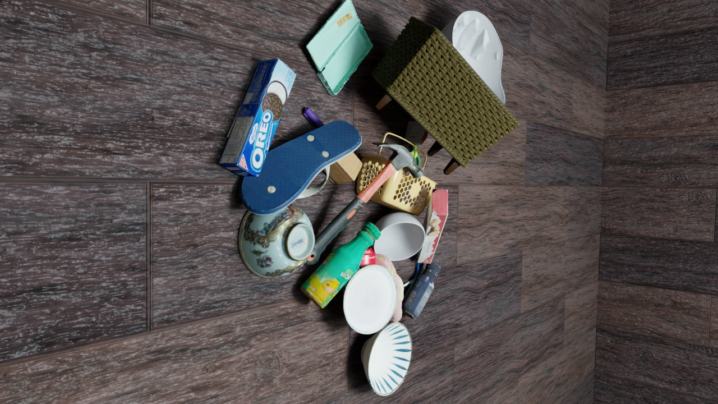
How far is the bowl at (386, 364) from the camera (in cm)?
127.5
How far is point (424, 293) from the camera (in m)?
1.369
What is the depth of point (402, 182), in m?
1.190
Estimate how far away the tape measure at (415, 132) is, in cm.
135.8
